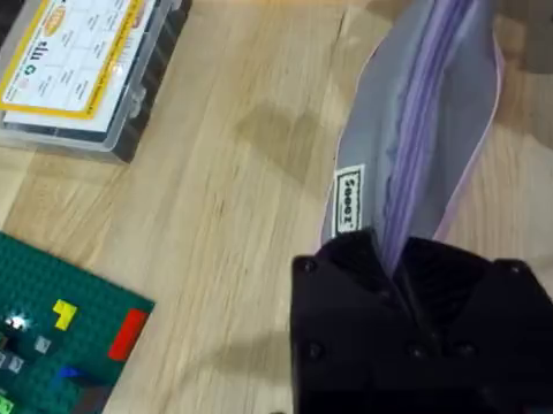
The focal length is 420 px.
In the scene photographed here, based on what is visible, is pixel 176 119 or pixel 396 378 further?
pixel 176 119

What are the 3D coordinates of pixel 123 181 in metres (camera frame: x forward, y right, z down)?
(0.327, -0.118, -0.020)

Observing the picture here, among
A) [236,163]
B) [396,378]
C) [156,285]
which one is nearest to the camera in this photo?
[396,378]

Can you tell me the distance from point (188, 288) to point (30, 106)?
0.188m

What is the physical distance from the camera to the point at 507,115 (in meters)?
0.284

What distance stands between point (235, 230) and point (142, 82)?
0.142m

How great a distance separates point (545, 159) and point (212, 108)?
239 millimetres

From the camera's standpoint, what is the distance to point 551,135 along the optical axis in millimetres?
273

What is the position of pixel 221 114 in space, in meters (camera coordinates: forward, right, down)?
(0.332, -0.043, -0.073)

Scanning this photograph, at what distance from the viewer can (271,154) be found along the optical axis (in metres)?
0.309

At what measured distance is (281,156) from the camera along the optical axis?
307 millimetres

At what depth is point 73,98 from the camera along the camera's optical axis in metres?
0.318

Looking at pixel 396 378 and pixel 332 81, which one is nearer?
pixel 396 378

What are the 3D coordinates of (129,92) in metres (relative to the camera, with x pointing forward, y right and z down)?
(0.318, -0.110, -0.086)

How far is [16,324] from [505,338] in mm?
311

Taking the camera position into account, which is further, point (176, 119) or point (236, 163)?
point (176, 119)

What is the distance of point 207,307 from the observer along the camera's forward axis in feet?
0.909

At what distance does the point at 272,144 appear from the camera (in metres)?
0.312

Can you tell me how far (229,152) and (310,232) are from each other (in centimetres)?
9.0

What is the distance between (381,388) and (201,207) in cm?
23.4

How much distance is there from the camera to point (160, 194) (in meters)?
0.316

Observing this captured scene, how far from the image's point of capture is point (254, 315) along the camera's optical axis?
269 millimetres

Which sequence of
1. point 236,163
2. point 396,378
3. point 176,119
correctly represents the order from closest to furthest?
point 396,378
point 236,163
point 176,119
